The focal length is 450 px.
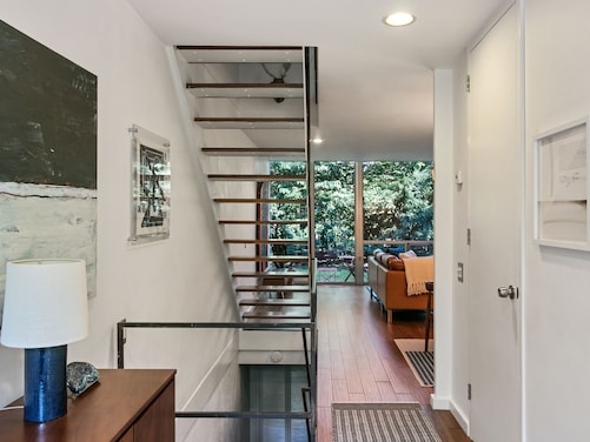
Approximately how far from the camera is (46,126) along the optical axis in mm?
1529

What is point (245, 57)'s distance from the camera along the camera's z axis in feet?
9.69

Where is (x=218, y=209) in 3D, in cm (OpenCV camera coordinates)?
(-67, -10, 404)

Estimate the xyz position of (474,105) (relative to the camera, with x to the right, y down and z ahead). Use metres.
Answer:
(1.07, -0.69, 2.62)

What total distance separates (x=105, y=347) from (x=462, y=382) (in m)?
2.17

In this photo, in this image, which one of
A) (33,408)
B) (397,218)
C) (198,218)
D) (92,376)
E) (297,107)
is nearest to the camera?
(33,408)

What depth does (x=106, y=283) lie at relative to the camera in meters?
2.03

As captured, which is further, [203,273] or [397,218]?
[397,218]

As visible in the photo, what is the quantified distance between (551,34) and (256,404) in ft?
17.0

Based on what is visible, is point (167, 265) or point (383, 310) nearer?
point (167, 265)

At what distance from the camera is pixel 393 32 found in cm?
248

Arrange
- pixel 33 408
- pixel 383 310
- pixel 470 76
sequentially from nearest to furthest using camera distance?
pixel 33 408 → pixel 470 76 → pixel 383 310

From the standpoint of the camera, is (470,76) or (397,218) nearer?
(470,76)

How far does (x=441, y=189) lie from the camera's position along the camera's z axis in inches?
123

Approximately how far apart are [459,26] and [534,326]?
5.24 ft

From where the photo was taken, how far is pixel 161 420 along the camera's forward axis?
1.44 m

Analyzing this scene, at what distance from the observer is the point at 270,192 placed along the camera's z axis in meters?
9.11

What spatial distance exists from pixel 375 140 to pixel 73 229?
4984 millimetres

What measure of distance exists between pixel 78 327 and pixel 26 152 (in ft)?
1.94

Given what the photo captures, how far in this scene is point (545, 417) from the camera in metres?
1.71

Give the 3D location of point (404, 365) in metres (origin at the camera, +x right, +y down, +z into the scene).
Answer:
(1.05, 1.38, 4.20)

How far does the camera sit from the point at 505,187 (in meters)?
2.13

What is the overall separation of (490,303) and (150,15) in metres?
2.33
